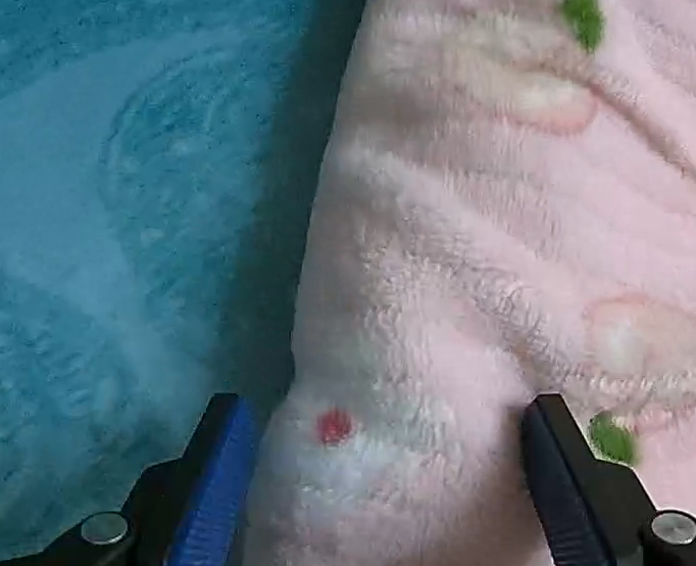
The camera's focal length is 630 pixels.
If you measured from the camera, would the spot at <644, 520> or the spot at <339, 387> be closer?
spot at <644, 520>
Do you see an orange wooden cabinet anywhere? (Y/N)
N
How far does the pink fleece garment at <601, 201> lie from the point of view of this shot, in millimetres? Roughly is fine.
129
